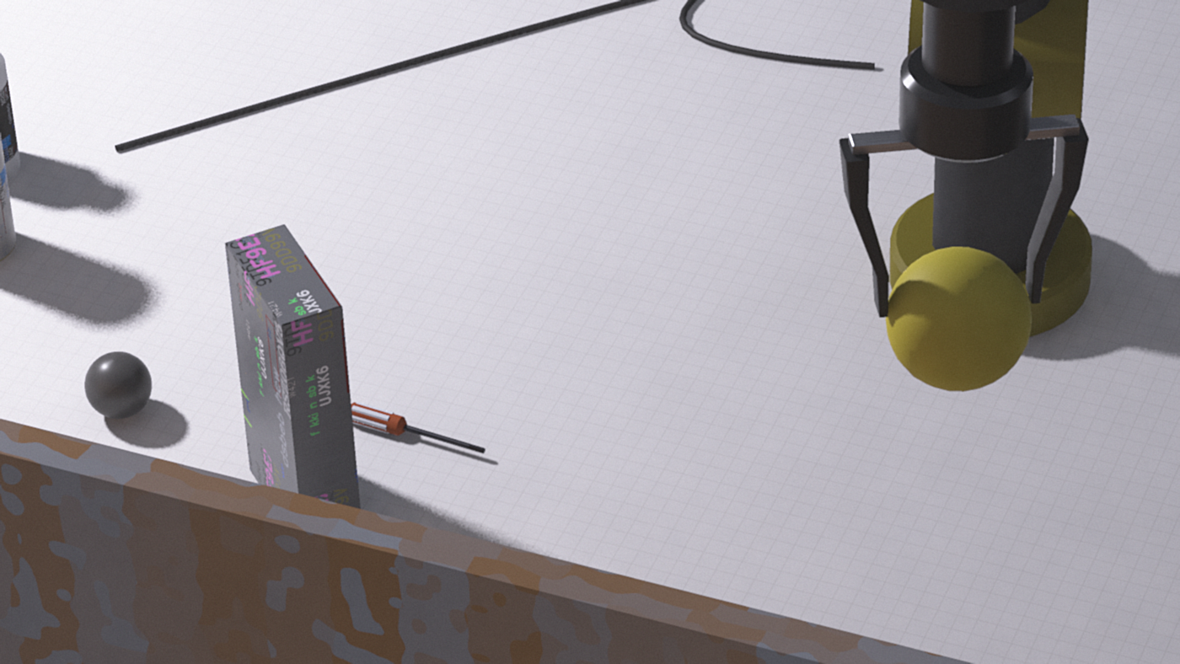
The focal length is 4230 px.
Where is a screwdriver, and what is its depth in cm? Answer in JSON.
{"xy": [398, 425], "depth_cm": 265.4}
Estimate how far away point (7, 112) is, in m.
2.850
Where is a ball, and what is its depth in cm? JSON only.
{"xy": [118, 384], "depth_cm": 265.5}
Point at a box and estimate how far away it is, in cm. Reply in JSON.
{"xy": [292, 369], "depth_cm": 248.6}
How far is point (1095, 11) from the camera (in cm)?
298.9
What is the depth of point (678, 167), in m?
2.866
